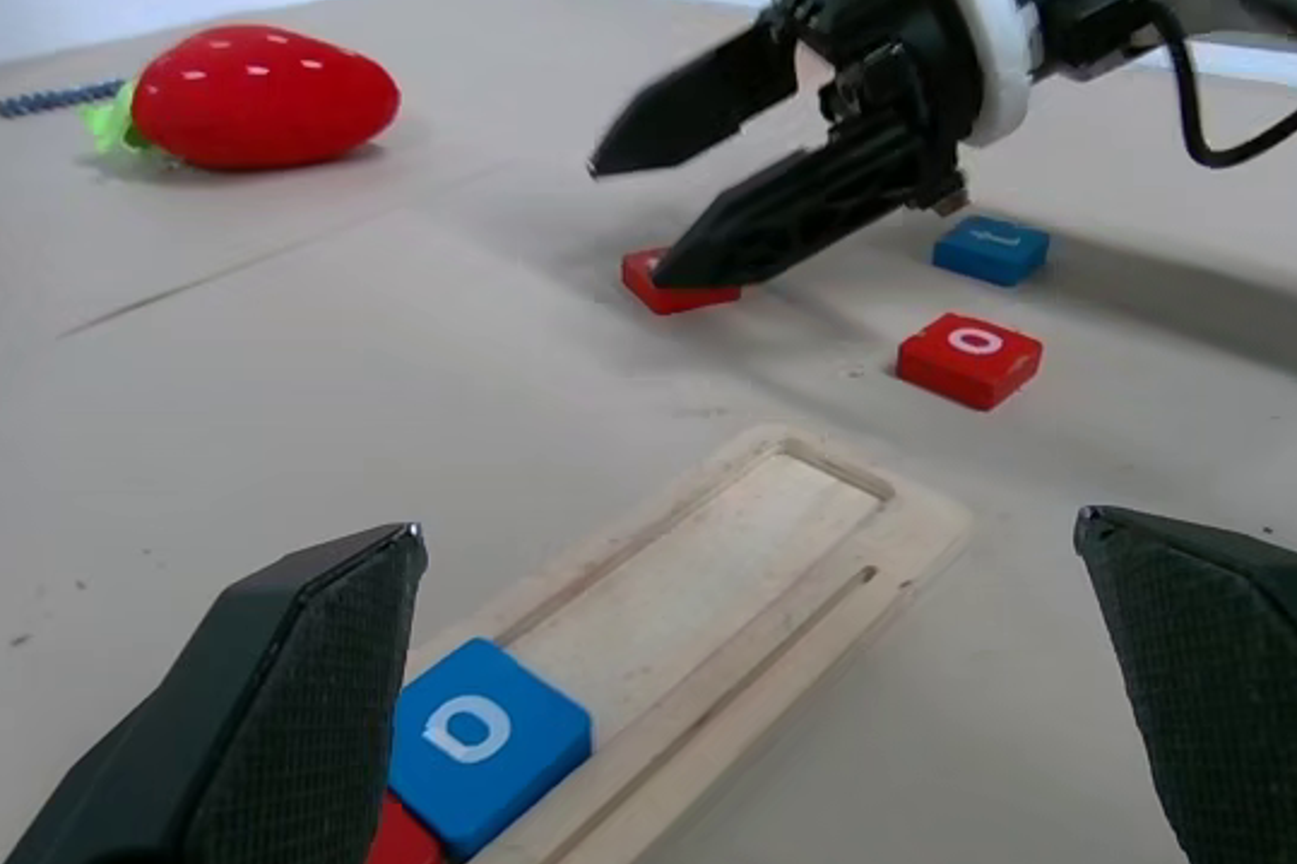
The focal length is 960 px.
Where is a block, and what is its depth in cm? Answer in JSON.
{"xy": [487, 737], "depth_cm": 15.5}
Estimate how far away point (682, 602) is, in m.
0.191
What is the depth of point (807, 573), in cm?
19.6
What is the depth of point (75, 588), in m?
0.196
